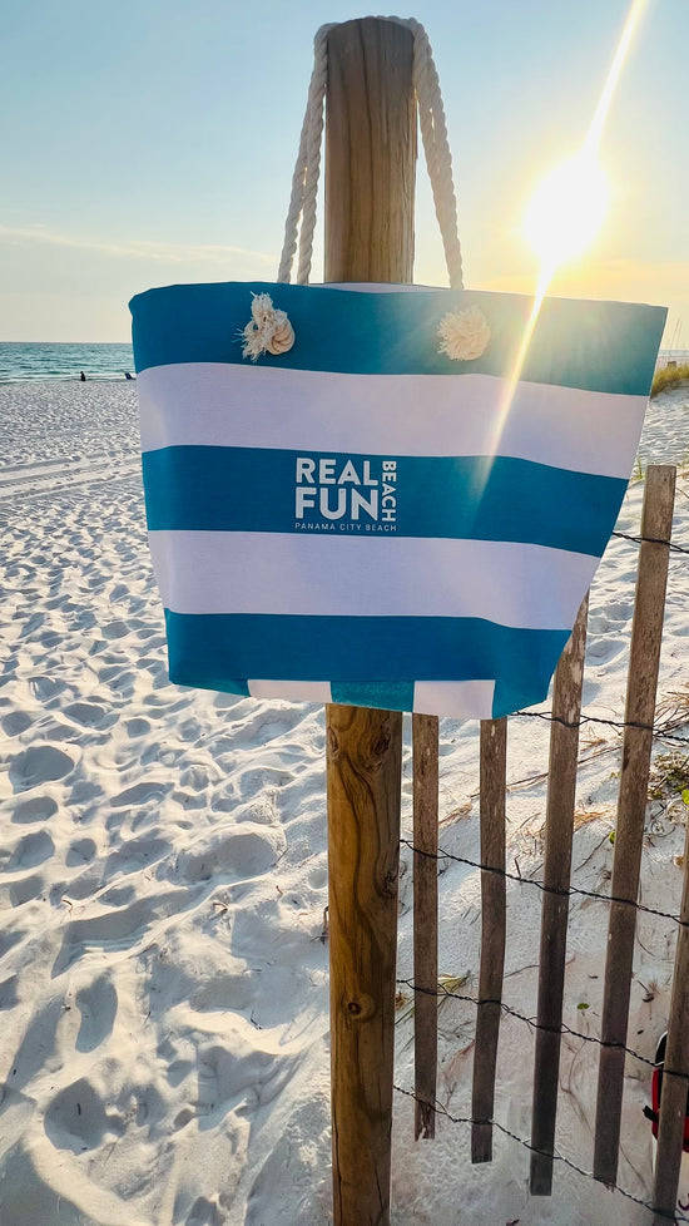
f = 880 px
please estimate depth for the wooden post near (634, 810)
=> 113.5 cm.
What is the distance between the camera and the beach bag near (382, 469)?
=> 84.3 cm from the camera.
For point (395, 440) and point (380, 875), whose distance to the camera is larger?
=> Point (380, 875) is the farther one.
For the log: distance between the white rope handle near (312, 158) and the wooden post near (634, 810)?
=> Close to 85.2 cm.
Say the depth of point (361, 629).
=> 86.7 cm.
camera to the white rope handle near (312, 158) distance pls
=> 86.3 cm or so.
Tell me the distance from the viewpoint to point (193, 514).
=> 85.9 cm, roughly.
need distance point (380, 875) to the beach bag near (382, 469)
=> I get 49.2 cm.
